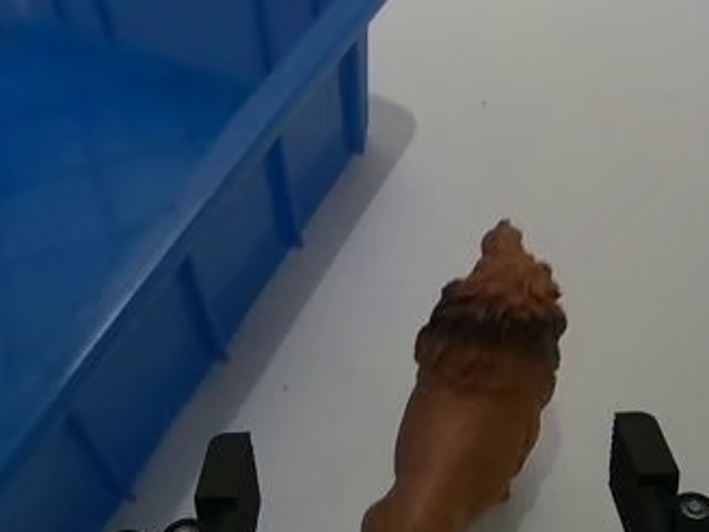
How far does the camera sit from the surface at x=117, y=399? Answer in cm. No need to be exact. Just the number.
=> 21
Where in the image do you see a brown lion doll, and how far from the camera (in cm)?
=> x=465, y=399, 19 cm
